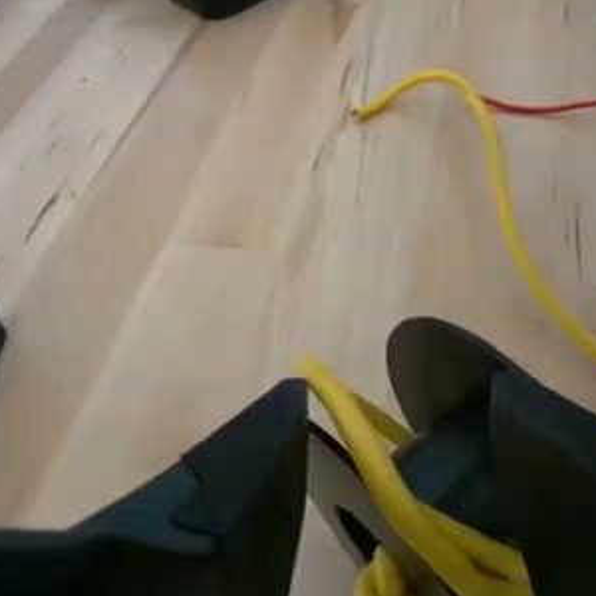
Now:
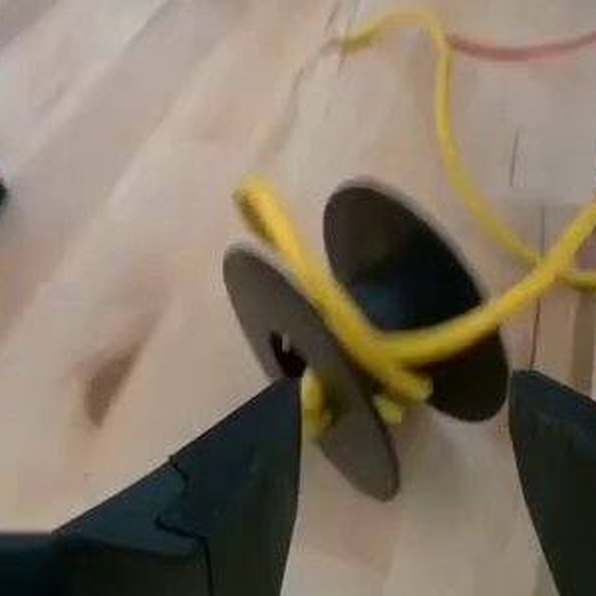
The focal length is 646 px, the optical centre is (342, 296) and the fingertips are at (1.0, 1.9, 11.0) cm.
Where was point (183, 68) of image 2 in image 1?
[189, 157]
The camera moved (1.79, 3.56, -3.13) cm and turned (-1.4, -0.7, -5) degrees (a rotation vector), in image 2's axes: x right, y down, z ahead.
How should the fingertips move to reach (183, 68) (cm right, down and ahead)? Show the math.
In image 1: (189, 157)
Lens distortion: small
Without the rotation = (189, 157) rotated by (1.4, 0.7, 5) degrees = (210, 128)
Disparity in y = 128 - 68 = 60 px
Pixels from centre = 128 - 296 = -168 px
Depth = (focal length * move down - pixels from centre * move ahead) / disparity = (646 * 3.56 - (-168) * (-3.13)) / 60 = (2299.76 - 525.84) / 60 = 1773.92 / 60 = 29.6 cm
Right of the camera = (x - centre x) * depth / focal length = (183 - 342) * 29.6 / 646 = -7.3 cm
Down from the camera = (y - centre y) * depth / focal length = (68 - 296) * 29.6 / 646 = -10.4 cm
From the fingertips = (right, down, depth) - fingertips = (-7.3, -10.4, 29.6) - (1.0, 1.9, 11.0) = (-8.3, -12.3, 18.6) cm
If I closed now, would that point be between the fingertips? no
